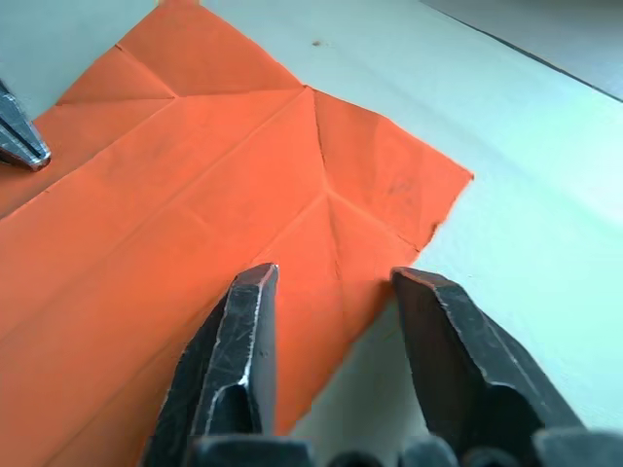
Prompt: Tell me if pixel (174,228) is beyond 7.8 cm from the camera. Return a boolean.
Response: True

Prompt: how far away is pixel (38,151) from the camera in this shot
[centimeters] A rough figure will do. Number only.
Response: 12

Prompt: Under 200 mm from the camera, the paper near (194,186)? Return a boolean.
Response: True

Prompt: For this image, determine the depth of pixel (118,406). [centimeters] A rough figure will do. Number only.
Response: 9

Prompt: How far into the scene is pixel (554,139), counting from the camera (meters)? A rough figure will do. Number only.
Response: 0.13

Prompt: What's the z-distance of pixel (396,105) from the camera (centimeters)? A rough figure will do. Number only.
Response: 14

